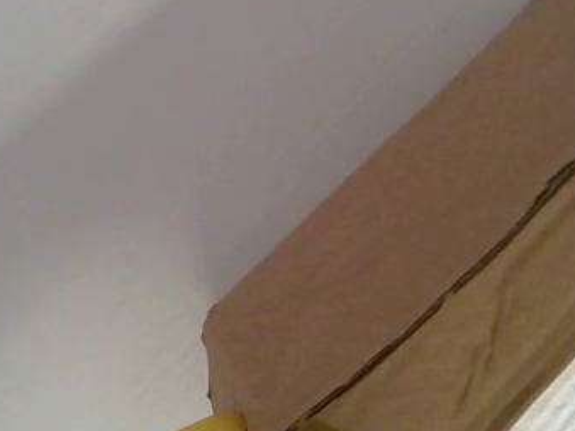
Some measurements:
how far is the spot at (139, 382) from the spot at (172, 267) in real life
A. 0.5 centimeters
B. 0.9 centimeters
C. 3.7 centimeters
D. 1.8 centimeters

C.

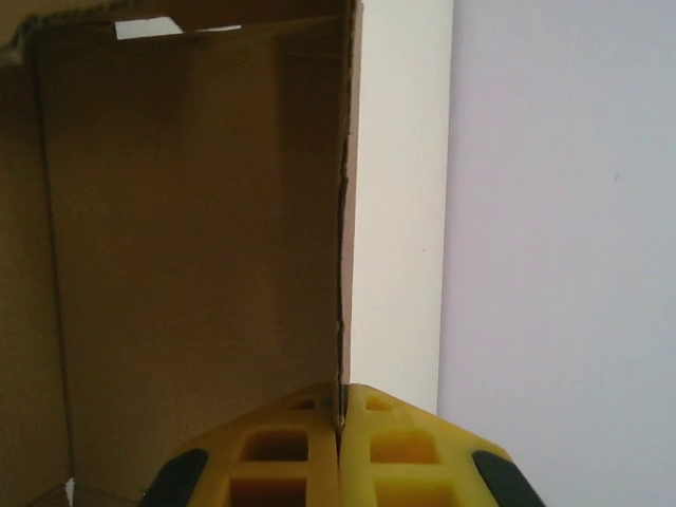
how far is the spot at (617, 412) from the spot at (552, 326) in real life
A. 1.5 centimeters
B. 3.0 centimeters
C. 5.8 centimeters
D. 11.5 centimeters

D.

